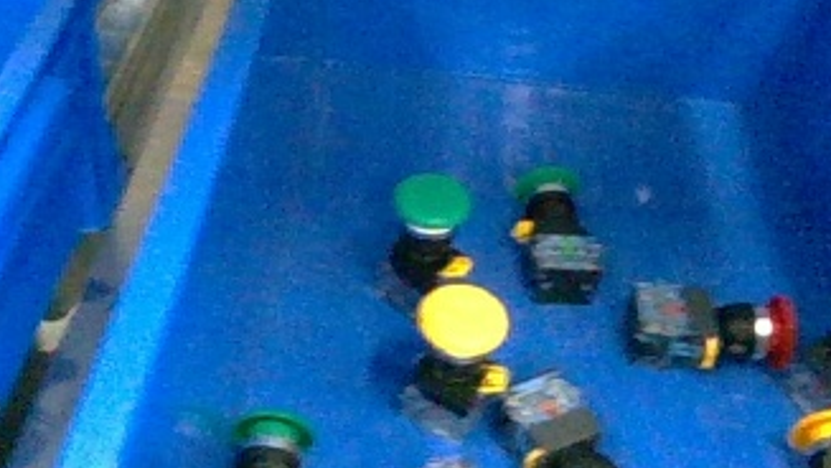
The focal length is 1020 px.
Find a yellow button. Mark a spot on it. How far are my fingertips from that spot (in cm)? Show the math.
Where the fingertips would meet: at (400, 410), depth ~ 10.2 cm
Yellow button: at (461, 319), depth ~ 47.9 cm
Forward = object depth - fingertip depth = 47.9 - 10.2 = 37.7 cm
Right of the fingertips ~ 6.2 cm
Down from the fingertips ~ 3.6 cm
Distance = sqrt(forward**2 + right**2 + down**2) = sqrt(37.7**2 + 6.2**2 + 3.6**2) = 38.4 cm
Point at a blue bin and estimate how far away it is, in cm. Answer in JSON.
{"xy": [789, 108], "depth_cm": 64.8}
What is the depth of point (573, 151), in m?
0.657
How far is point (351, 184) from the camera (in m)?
0.624
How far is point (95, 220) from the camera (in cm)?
54.3
